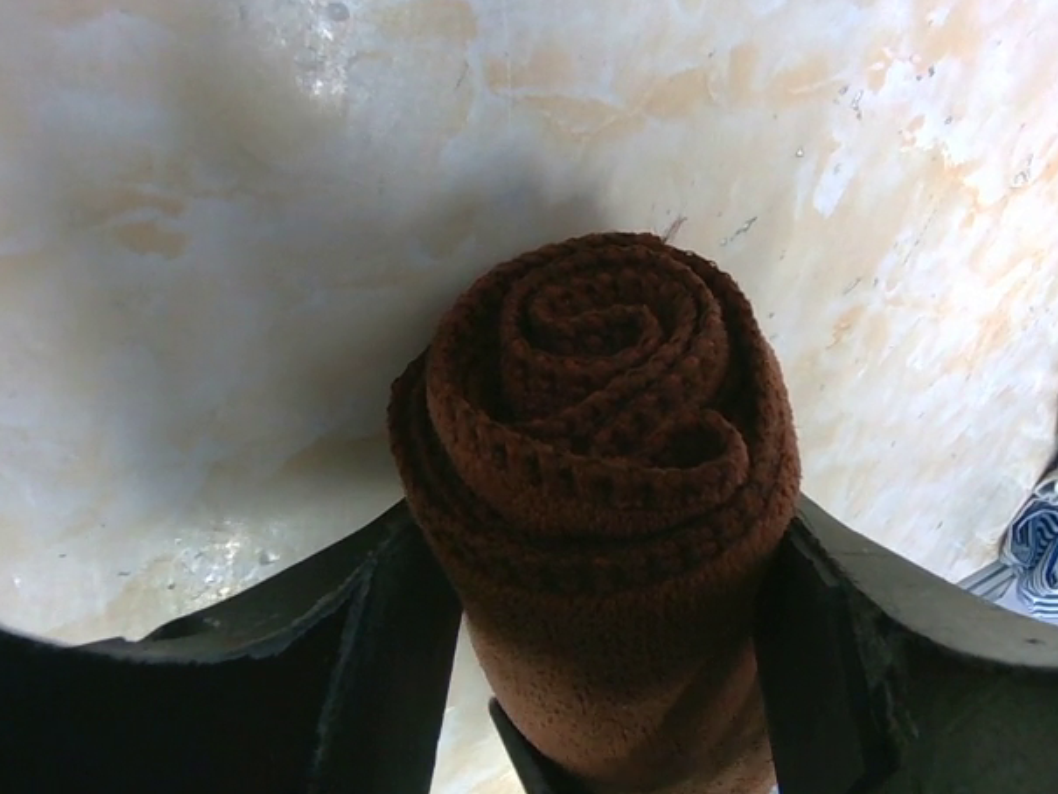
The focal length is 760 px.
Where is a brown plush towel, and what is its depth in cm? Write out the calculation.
Pixel: (590, 420)
Endpoints: (417, 519), (789, 519)
Apparent size = 789 - 417 = 372 px
Actual size ~ 5.1 cm
Depth = focal length * actual size / apparent size = 760 * 5.1 / 372 = 10.4 cm
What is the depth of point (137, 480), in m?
0.107
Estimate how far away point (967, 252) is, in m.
0.254
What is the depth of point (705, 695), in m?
0.118
